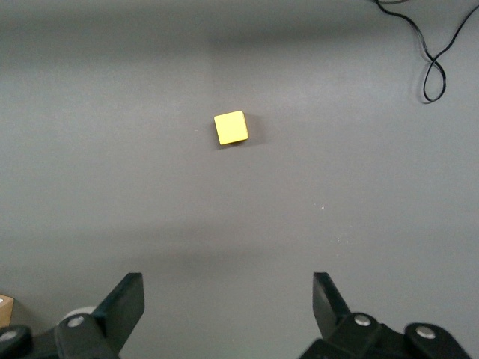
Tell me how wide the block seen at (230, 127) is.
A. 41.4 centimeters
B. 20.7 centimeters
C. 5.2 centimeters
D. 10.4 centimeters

C

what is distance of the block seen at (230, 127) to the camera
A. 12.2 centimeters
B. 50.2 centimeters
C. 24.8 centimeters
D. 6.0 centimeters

B

